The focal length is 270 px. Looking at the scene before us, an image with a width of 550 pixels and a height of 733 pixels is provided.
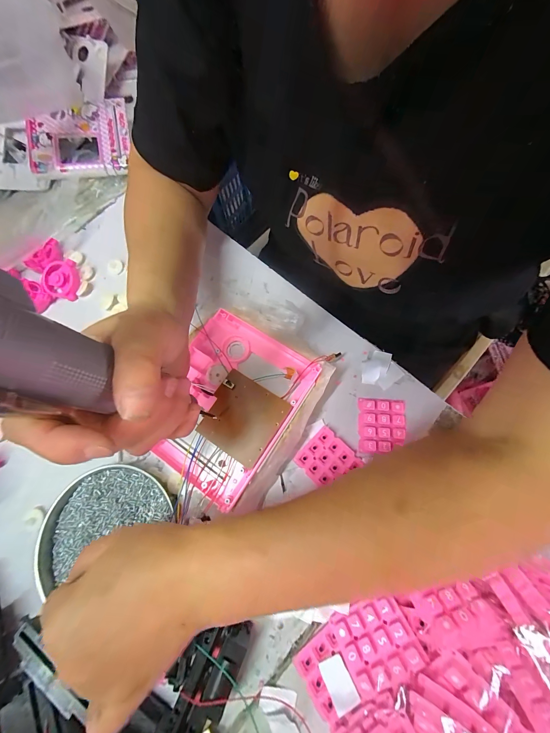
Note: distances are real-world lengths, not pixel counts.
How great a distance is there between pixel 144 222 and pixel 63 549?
0.33 metres

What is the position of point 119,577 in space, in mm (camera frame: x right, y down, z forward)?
(-91, 124, 158)

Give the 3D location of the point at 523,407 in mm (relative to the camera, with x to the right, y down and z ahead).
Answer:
(147, 25, 160)

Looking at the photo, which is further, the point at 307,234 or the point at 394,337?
the point at 394,337

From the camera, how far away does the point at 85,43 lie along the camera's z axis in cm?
42.3

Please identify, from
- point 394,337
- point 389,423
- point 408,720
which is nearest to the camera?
point 408,720

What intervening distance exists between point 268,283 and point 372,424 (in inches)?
8.55

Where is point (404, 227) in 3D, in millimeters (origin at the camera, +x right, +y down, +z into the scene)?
(91, -98, 190)

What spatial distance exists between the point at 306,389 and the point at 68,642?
22.9 cm

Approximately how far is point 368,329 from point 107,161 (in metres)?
0.47

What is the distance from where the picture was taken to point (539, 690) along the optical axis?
6.48 inches

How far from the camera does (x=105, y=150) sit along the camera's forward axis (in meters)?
0.41

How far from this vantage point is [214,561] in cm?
16.4

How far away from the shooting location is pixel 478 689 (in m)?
0.17

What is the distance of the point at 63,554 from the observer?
269mm

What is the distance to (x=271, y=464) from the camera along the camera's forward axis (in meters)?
0.26

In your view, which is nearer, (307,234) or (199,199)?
(307,234)

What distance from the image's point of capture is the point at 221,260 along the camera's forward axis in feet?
1.24

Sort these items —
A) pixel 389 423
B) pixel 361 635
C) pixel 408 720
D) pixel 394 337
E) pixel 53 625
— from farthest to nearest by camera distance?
pixel 394 337 → pixel 389 423 → pixel 361 635 → pixel 408 720 → pixel 53 625

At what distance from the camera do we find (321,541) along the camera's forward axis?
0.516 ft

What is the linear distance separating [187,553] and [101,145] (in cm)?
55.2

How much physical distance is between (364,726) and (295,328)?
0.33 meters

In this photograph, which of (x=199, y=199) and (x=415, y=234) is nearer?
(x=415, y=234)
